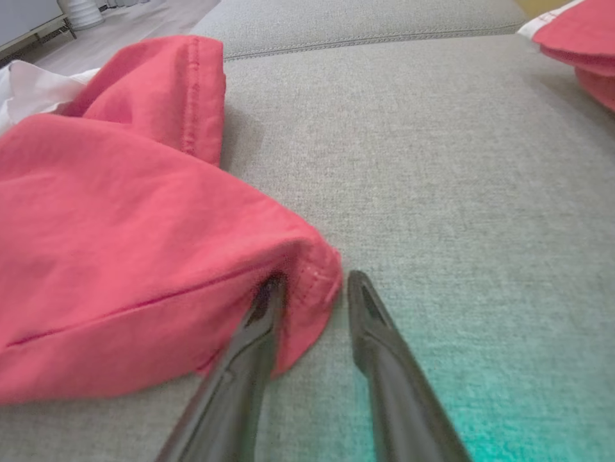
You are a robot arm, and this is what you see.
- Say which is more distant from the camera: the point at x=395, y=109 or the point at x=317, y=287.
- The point at x=395, y=109.
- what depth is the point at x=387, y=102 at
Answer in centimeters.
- Roughly 18.3 centimeters.
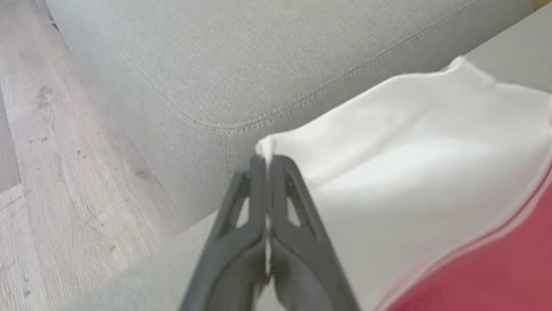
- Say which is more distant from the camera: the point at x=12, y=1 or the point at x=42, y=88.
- The point at x=12, y=1.
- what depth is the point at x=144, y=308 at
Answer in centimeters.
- Roughly 28.6 centimeters.
